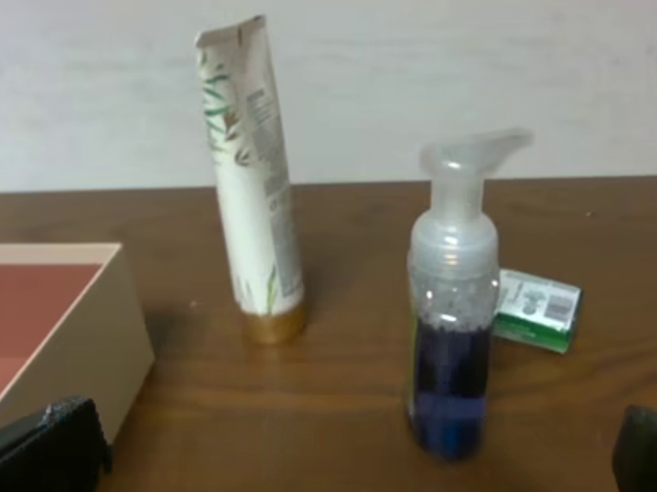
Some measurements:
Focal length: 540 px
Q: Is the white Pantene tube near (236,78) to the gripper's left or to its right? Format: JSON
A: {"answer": "left"}
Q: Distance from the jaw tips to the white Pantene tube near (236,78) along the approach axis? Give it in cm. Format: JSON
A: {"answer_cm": 23.1}
